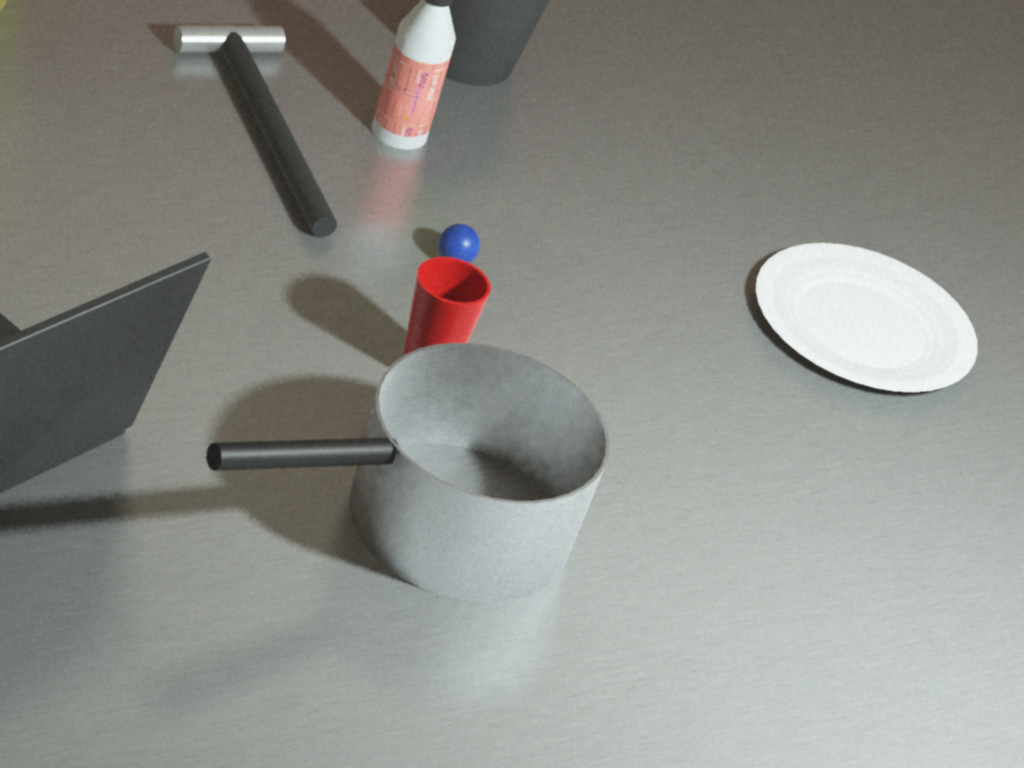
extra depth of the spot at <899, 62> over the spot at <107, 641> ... 1.01 m.
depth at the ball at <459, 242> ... 2.67 m.
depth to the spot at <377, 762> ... 2.17 m.
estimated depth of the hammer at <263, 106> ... 2.78 m.
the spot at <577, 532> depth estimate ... 2.37 m.
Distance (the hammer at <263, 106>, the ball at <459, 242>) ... 0.26 m.
